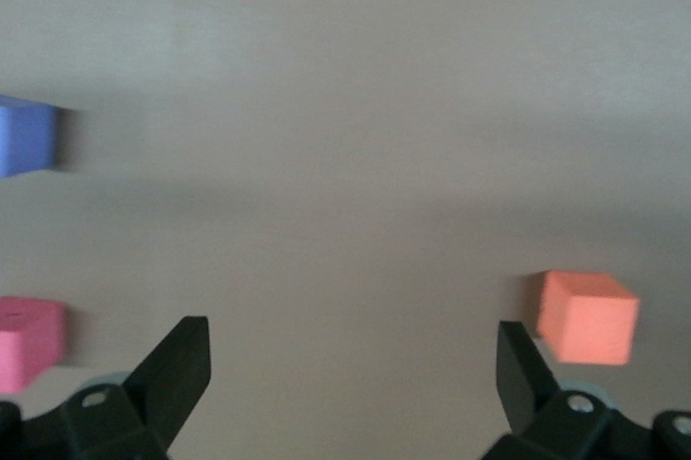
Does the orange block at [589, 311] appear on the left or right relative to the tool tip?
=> right
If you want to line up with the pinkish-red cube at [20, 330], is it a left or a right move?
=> left
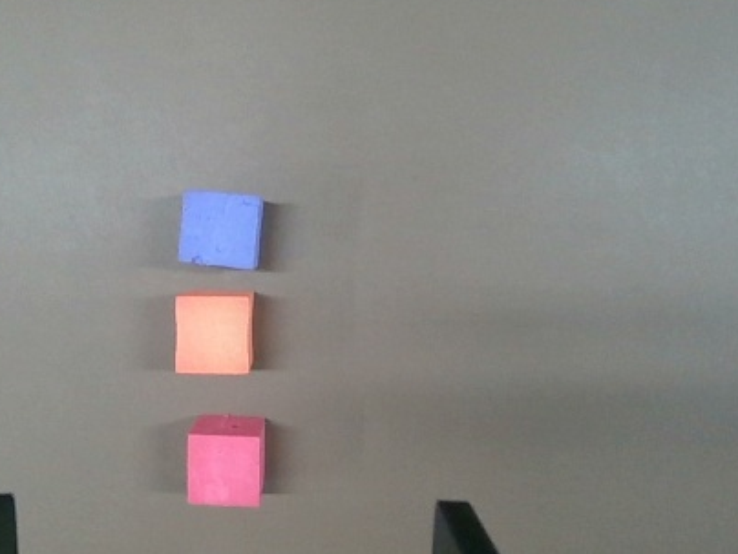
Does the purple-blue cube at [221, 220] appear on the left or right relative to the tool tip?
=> left
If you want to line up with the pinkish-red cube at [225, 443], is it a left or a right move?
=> left
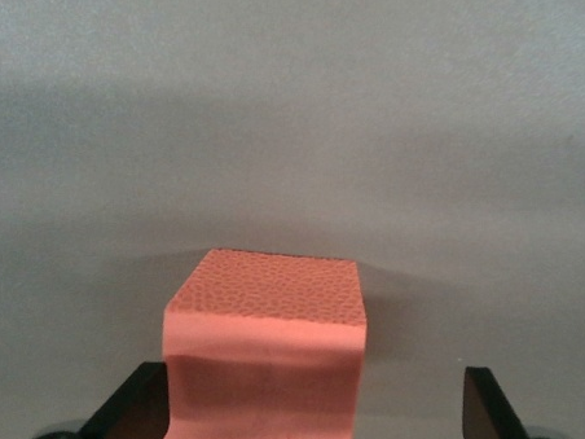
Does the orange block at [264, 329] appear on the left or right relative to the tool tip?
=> left
